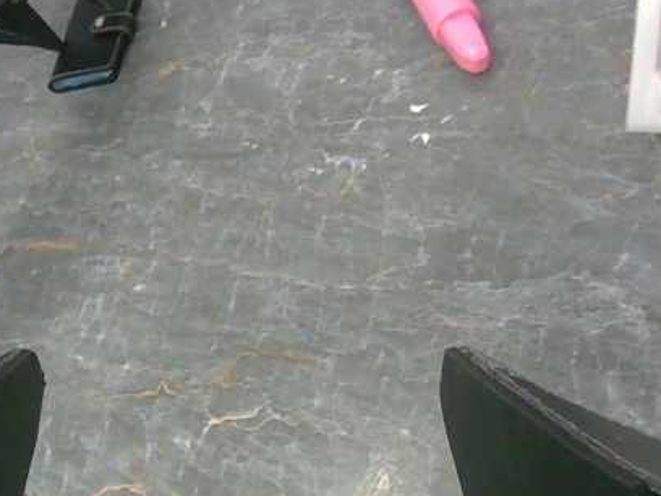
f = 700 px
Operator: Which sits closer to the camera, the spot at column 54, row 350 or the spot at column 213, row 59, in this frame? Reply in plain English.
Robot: The spot at column 54, row 350 is in front.
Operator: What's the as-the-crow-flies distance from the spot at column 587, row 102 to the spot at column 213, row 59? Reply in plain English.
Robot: 28.7cm
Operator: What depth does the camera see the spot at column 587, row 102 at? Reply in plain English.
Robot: 43.1cm.
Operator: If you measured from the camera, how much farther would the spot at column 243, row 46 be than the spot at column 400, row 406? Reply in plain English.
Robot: About 17.4cm.
